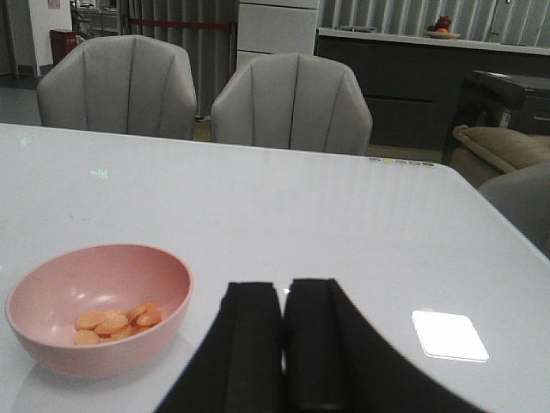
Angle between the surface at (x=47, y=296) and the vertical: 25°
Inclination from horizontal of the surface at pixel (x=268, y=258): 0°
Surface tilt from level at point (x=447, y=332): 0°
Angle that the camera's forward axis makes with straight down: 65°
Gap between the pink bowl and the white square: 210 millimeters
